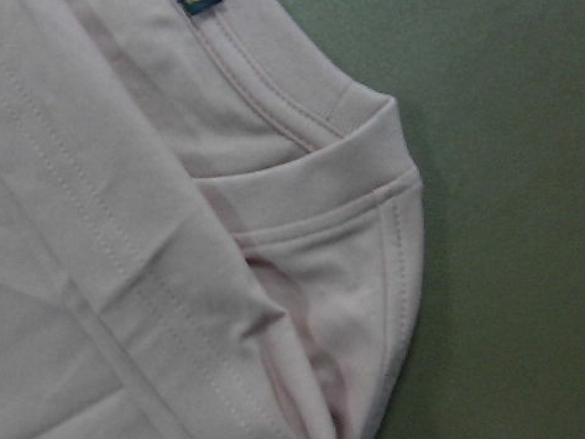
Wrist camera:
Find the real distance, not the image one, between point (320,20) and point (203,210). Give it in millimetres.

63 millimetres

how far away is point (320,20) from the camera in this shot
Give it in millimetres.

162 millimetres

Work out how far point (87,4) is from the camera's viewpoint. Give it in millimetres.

163 millimetres

